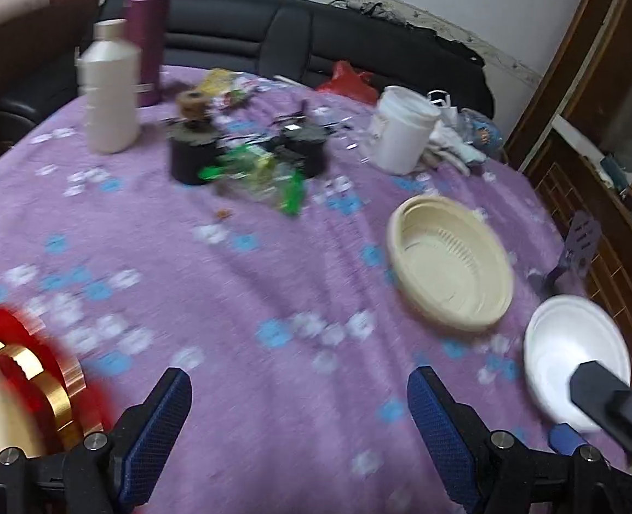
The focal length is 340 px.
Which is more close to camera, the red plate at (x=57, y=359) or the spot at (x=314, y=61)? Format: JSON
=> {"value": "red plate at (x=57, y=359)"}
How far is the spot at (x=325, y=66) from me, looking through this camera (centimetres)? A rough figure will do. Format: JSON
=> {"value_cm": 123}
between the spot at (x=136, y=180) and the spot at (x=515, y=429) which is further from camera
Format: JSON
=> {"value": "spot at (x=136, y=180)"}
